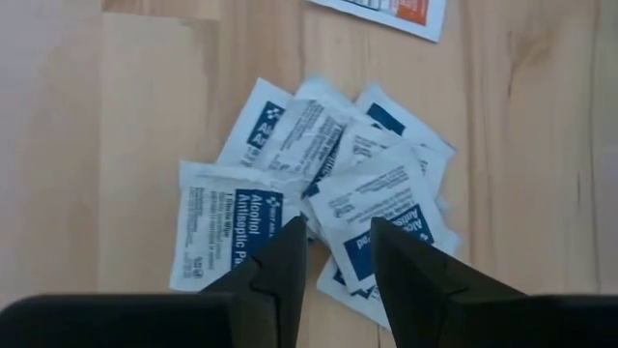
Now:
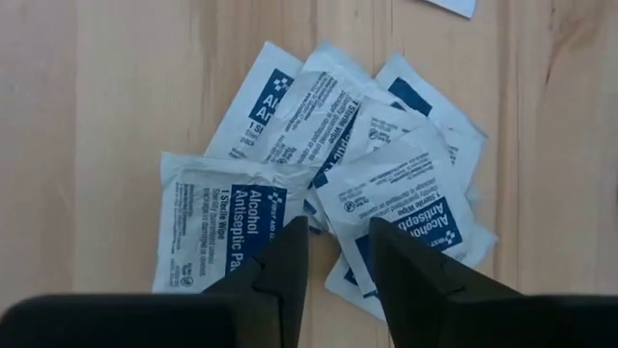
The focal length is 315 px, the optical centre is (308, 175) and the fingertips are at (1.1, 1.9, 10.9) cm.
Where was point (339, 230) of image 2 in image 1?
[329, 234]
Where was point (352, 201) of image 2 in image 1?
[341, 208]
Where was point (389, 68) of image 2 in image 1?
[367, 94]
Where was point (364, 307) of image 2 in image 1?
[352, 306]
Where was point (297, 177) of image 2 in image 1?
[292, 183]
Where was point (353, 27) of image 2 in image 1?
[336, 58]
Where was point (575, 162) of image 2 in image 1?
[538, 170]
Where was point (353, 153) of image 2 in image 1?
[340, 166]
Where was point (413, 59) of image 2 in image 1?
[388, 84]
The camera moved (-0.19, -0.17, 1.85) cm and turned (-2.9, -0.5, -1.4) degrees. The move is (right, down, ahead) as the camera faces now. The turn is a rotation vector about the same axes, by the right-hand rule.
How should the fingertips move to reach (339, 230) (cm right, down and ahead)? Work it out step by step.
Same point in image 1: (329, 234)
Lens distortion: small
Without the rotation = (329, 234) rotated by (2.9, 0.5, 1.4) degrees = (330, 218)
Shift in y = 218 - 230 = -12 px
Pixels from centre = 218 - 175 = 43 px
Depth = (focal length * move down - pixels from centre * move ahead) / shift = (315 * (-0.17) - 43 * 1.85) / (-12) = (-53.55 - 79.55) / (-12) = -133.1 / (-12) = 11.1 cm
Right of the camera = (x - centre x) * depth / focal length = (339 - 308) * 11.1 / 315 = 1.1 cm
Down from the camera = (y - centre y) * depth / focal length = (230 - 175) * 11.1 / 315 = 1.9 cm
From the fingertips = (right, down, depth) - fingertips = (1.1, 1.9, 11.1) - (1.1, 1.9, 10.9) = (0.0, 0.0, 0.2) cm
Between the fingers? yes
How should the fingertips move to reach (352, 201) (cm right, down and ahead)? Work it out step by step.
Same point in image 1: (341, 208)
Lens distortion: small
Without the rotation = (341, 208) rotated by (2.9, 0.5, 1.4) degrees = (343, 193)
Shift in x = 343 - 352 = -9 px, too small to triangulate
Depth by eye ≈ 11.3 cm
Right of the camera = (x - centre x) * depth / focal length = (352 - 308) * 11.3 / 315 = 1.6 cm
Down from the camera = (y - centre y) * depth / focal length = (201 - 175) * 11.3 / 315 = 0.9 cm
From the fingertips = (right, down, depth) - fingertips = (1.6, 0.9, 11.3) - (1.1, 1.9, 10.9) = (0.5, -1.0, 0.4) cm
Between the fingers? maybe
